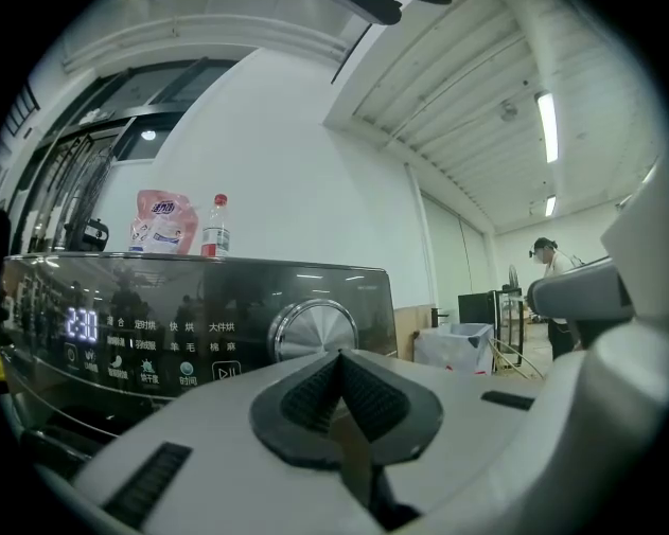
Based on this photo, what's the distance between the point at [245, 162] and the point at [476, 247]? Measure in meters.
4.16 metres

Give me the range from the camera to the point at [476, 247]. Measure in meters.
2.79 metres

How far away does the point at [316, 316] sit from the point where this was shot? Measure in meters.
0.11 metres

Would you say the point at [440, 217] or the point at [406, 254] is farther from the camera?
The point at [440, 217]

Depth ordering question: the point at [460, 261] in front of the point at [247, 318] relative to the camera?
No

Let me know the depth of the point at [245, 162]. Measure in meters.
0.83 metres

